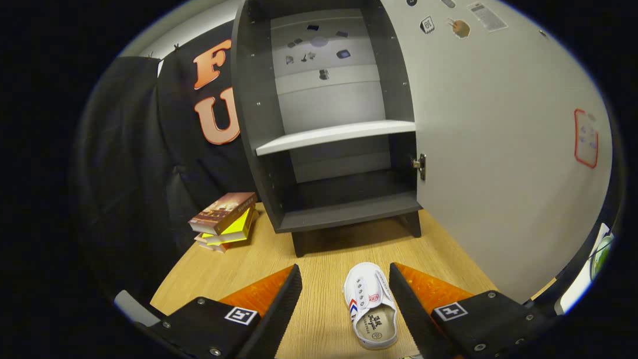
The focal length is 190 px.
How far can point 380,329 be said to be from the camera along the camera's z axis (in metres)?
0.19

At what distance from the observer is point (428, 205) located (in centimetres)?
32.7

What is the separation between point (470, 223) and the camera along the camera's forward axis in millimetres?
199

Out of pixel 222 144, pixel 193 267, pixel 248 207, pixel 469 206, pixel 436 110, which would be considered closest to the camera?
pixel 469 206

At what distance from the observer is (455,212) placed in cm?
23.8

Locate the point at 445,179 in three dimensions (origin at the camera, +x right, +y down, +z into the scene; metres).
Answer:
(0.199, -0.002, 0.256)

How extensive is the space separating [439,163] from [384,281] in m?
0.25

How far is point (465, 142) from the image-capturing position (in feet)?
0.63

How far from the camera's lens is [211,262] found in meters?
0.46

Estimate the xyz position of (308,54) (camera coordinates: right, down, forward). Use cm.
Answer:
(-5.3, -47.3, 50.3)

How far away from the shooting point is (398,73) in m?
0.34

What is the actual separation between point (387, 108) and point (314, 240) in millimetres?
494

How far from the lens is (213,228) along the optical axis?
18.47 inches

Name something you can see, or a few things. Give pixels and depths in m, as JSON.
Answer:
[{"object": "wooden table", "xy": [316, 315], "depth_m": 0.260}, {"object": "shoe", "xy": [369, 307], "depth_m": 0.208}, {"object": "cabinet", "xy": [328, 116], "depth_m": 0.577}, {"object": "bench", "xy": [316, 263], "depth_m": 0.408}]

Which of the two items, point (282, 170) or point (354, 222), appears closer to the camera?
point (354, 222)

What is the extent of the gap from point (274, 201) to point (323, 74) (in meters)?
0.47

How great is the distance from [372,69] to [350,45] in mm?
130

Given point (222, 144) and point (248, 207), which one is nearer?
point (248, 207)
